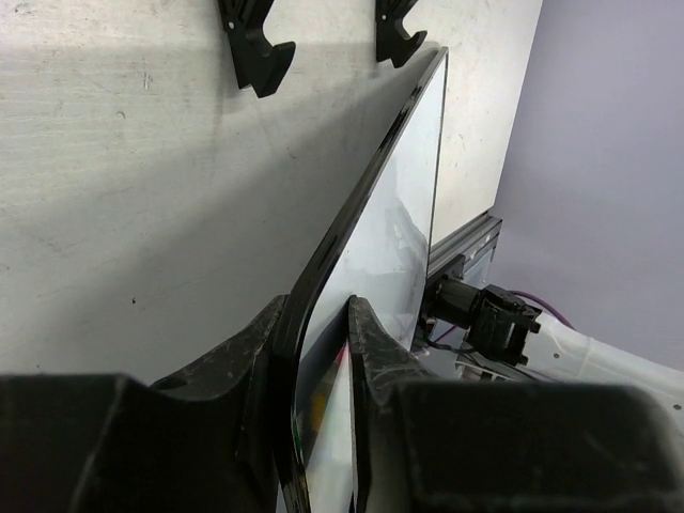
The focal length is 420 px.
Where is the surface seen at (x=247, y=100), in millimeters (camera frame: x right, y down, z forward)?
(-49, -91, 238)

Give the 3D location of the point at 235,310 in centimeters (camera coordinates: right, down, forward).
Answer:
(-6.8, 3.4, 28.9)

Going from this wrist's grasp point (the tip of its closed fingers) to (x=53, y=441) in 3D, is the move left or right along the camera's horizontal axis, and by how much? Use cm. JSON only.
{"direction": "left", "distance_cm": 1.6}

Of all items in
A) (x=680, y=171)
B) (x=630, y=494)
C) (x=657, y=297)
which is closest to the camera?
(x=630, y=494)

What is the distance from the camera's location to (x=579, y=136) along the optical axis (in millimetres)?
687

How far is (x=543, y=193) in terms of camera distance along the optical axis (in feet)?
2.470

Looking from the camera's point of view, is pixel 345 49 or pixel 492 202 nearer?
pixel 345 49

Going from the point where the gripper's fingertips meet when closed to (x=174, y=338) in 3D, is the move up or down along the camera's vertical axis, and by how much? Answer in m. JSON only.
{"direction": "down", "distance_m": 0.030}

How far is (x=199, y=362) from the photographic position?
0.089 metres

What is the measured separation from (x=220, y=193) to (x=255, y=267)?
0.065m

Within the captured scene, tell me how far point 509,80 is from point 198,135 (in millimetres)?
534

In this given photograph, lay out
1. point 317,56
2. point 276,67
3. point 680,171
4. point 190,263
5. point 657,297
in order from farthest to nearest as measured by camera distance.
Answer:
point 657,297
point 680,171
point 317,56
point 190,263
point 276,67

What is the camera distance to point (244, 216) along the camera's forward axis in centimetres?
26.7

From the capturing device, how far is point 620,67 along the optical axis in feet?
2.055

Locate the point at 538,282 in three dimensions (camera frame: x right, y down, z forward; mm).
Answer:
(399, 43, 815)

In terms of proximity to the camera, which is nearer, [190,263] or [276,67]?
[276,67]

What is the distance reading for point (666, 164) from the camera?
63.2cm

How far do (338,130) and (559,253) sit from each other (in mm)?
623

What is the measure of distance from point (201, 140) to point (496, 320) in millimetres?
441

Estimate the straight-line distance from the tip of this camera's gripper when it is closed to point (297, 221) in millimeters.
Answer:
171

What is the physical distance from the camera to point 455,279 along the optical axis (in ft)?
2.015

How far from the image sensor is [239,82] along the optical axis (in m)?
0.222

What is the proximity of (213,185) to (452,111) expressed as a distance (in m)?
0.336

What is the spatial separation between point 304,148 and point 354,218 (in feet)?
0.488

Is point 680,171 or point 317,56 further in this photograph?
point 680,171

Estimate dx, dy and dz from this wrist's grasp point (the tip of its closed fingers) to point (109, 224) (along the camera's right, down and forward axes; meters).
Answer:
(-0.101, -0.034, 0.048)

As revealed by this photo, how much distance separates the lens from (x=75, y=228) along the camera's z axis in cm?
18.5
